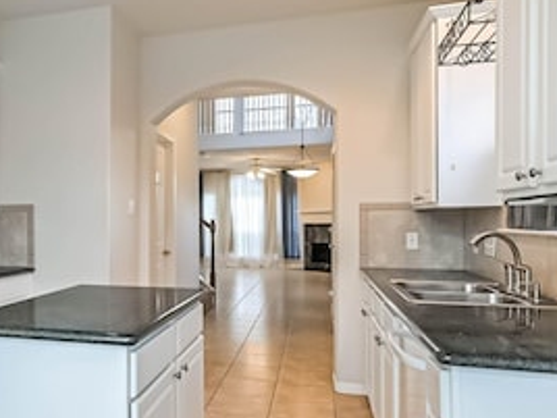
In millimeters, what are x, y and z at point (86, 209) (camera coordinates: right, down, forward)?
(-1351, 2, 3662)

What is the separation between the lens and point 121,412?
1.54m

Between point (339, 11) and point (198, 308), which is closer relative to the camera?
point (198, 308)

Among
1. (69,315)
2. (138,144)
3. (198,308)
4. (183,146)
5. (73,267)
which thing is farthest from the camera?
(183,146)

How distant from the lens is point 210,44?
4.31 metres

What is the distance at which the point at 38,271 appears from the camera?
3.66 m

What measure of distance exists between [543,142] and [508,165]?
0.29 meters

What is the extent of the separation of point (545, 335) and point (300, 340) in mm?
4085

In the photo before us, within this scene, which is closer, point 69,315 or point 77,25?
point 69,315

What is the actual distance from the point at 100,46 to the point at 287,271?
10323mm

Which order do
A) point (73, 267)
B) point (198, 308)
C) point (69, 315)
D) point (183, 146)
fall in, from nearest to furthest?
point (69, 315) → point (198, 308) → point (73, 267) → point (183, 146)

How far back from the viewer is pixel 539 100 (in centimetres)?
187

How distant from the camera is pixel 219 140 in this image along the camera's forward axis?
10.2 m

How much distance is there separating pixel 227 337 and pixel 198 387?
131 inches

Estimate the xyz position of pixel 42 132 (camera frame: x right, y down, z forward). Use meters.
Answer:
(-1.70, -0.56, 3.70)

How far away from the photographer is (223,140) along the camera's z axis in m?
10.2

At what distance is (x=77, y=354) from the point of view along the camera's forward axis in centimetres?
155

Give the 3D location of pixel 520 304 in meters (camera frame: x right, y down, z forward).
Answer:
(0.95, 0.41, 2.69)

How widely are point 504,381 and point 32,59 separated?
3.50 meters

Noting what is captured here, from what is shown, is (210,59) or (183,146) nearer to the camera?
(210,59)

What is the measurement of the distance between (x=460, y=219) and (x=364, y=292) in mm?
824

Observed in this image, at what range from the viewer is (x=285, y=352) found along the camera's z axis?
5.26 meters

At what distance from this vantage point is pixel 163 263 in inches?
215
